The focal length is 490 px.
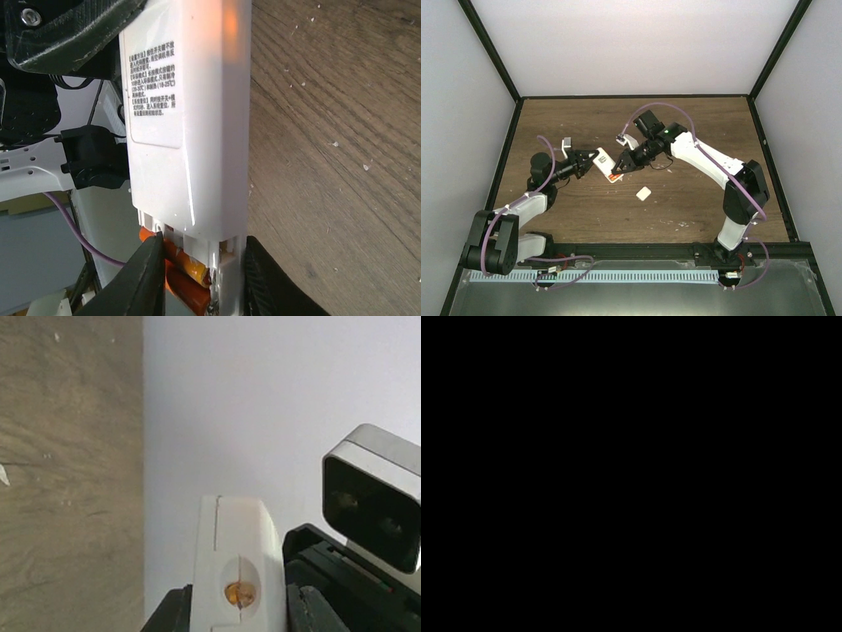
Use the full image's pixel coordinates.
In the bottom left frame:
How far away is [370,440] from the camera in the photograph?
173 mm

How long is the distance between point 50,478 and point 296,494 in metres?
0.450

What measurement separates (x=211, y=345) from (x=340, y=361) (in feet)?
0.725

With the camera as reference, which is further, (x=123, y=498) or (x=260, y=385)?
(x=260, y=385)

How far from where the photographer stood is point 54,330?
480 millimetres

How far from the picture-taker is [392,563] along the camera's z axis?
0.596 feet

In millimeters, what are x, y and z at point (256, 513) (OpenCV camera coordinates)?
(9, 8, 96)

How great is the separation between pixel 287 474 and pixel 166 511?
212mm

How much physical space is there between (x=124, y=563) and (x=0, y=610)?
309 mm

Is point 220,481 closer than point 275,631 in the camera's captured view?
No

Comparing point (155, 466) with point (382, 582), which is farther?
point (155, 466)

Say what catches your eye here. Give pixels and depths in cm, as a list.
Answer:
- remote control (234, 591): 8.7 cm

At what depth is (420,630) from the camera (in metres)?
0.183

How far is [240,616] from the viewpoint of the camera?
0.083 m

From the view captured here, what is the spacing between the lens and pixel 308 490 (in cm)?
80.8

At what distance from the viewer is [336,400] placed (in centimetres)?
80.6

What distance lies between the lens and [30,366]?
1.418ft

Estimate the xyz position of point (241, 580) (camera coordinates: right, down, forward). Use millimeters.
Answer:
(6, 19, 88)
